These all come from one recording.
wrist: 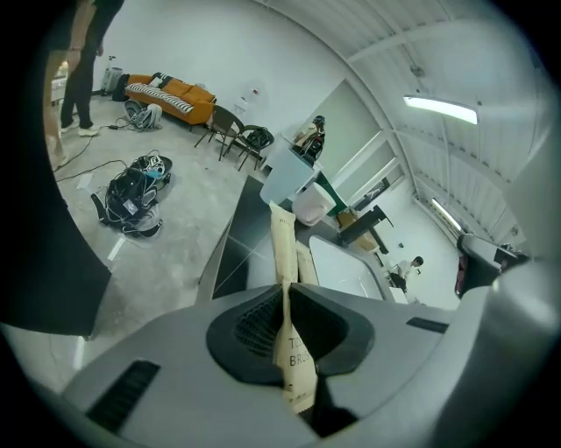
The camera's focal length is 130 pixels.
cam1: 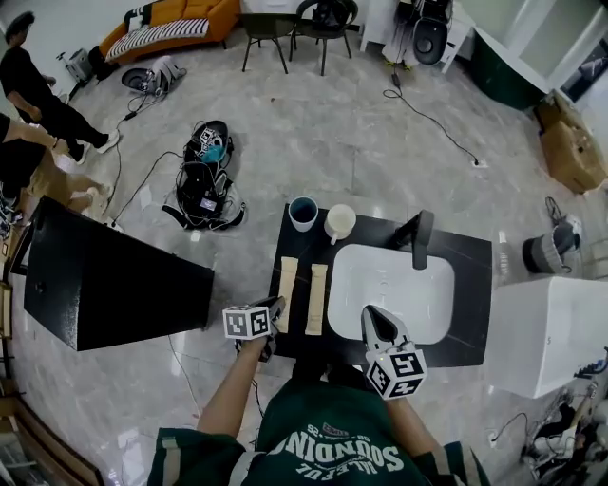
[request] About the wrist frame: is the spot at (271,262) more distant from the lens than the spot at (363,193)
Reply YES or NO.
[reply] NO.
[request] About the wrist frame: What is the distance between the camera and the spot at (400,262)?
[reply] 343 centimetres.
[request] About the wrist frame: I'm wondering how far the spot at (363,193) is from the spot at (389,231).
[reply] 212 centimetres.
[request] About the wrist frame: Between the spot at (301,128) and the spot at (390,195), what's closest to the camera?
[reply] The spot at (301,128).
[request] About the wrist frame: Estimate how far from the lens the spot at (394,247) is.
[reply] 383 centimetres.
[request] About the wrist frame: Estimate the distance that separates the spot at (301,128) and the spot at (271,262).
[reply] 285 centimetres.
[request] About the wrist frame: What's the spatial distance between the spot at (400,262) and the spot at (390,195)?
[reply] 226 centimetres.
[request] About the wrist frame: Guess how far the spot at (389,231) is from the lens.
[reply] 412 centimetres.
